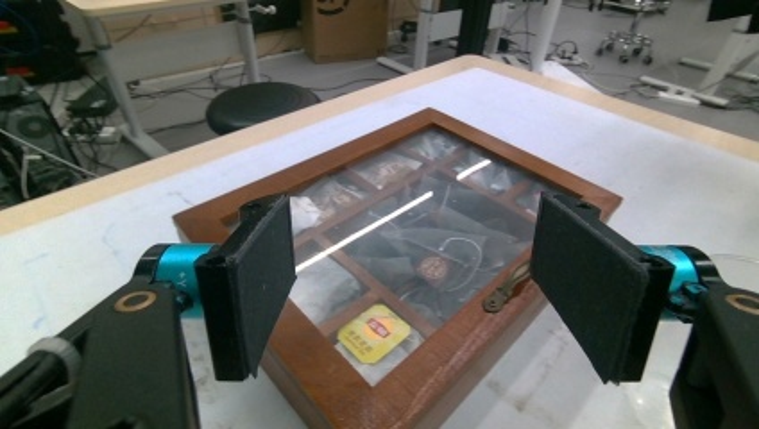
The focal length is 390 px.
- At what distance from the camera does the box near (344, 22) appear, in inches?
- 99.2 inches
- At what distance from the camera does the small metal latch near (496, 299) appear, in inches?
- 8.4 inches
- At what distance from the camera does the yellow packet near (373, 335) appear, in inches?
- 8.0 inches
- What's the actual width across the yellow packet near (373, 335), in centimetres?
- 3.1 centimetres
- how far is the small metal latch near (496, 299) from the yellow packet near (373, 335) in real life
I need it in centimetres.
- 7.0 centimetres
